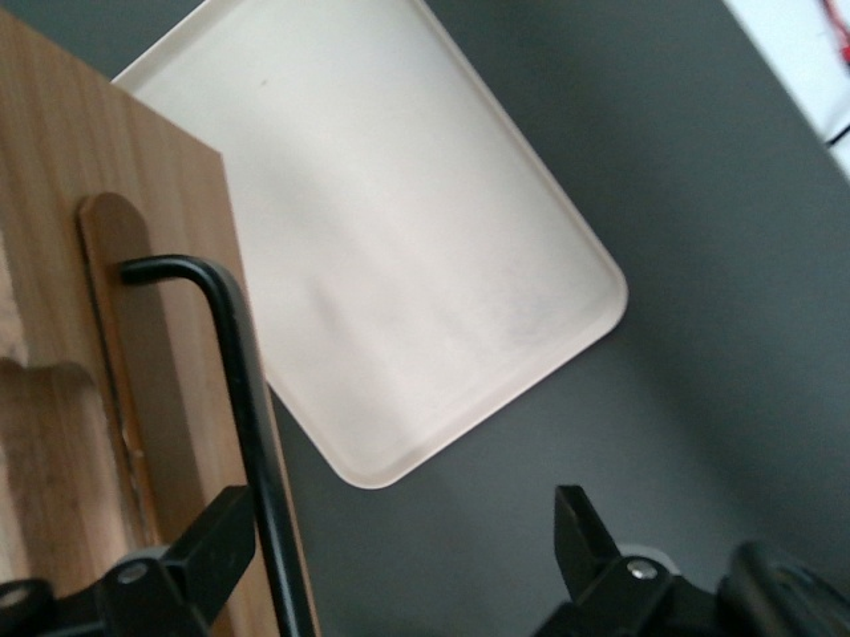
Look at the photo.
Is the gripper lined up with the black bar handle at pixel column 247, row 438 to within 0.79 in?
No
